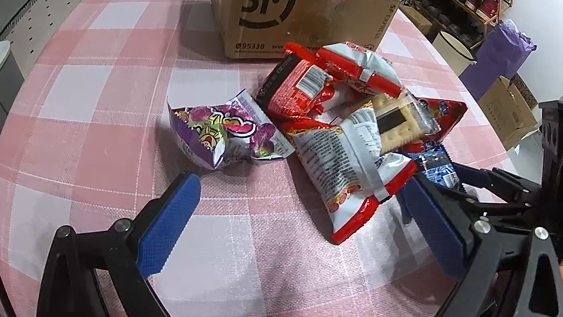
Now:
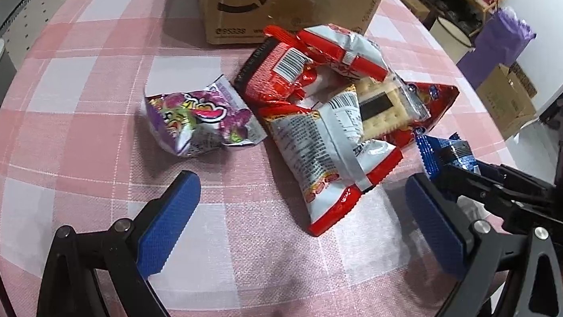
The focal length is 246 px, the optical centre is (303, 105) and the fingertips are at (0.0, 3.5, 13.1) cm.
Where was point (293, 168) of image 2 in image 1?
[316, 180]
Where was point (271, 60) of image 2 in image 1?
[294, 76]
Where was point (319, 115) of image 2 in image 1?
[341, 130]
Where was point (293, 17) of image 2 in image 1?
[311, 34]
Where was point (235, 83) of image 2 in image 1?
[257, 98]
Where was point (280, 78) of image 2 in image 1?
[302, 94]
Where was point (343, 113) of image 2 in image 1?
[364, 128]
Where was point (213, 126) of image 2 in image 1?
[244, 140]
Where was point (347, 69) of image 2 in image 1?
[364, 85]
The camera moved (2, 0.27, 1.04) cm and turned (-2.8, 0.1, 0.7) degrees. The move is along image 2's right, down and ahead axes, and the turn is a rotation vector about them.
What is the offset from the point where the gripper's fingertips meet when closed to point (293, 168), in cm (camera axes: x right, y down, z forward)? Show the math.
In image 1: (316, 180)
Lens distortion: small
Without the rotation = (316, 180) rotated by (2.8, -0.1, -0.7) degrees = (316, 167)
Disparity in x = 316 - 293 = 23 px
Pixels from centre = 316 - 303 = 13 px
Depth = (focal length * move right - pixels from centre * move ahead) / disparity = (246 * 2 - 13 * 1.04) / 23 = (492 - 13.52) / 23 = 478.48 / 23 = 20.8 cm
Right of the camera = (x - centre x) * depth / focal length = (293 - 303) * 20.8 / 246 = -0.8 cm
Down from the camera = (y - centre y) * depth / focal length = (168 - 105) * 20.8 / 246 = 5.3 cm
Offset = (right, down, depth) - fingertips = (-0.8, 5.3, 20.8) - (0.0, 3.5, 13.1) = (-0.8, 1.8, 7.7) cm
Would the fingertips close on that exact spot? no
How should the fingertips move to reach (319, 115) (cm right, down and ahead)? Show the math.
In image 1: (341, 130)
Lens distortion: small
Without the rotation = (341, 130) rotated by (2.8, -0.1, -0.7) degrees = (341, 117)
Disparity in x = 341 - 319 = 22 px
Pixels from centre = 341 - 303 = 38 px
Depth = (focal length * move right - pixels from centre * move ahead) / disparity = (246 * 2 - 38 * 1.04) / 22 = (492 - 39.52) / 22 = 452.48 / 22 = 20.6 cm
Right of the camera = (x - centre x) * depth / focal length = (319 - 303) * 20.6 / 246 = 1.3 cm
Down from the camera = (y - centre y) * depth / focal length = (115 - 105) * 20.6 / 246 = 0.8 cm
Offset = (right, down, depth) - fingertips = (1.3, 0.8, 20.6) - (0.0, 3.5, 13.1) = (1.3, -2.7, 7.5) cm
Would the fingertips close on that exact spot? no
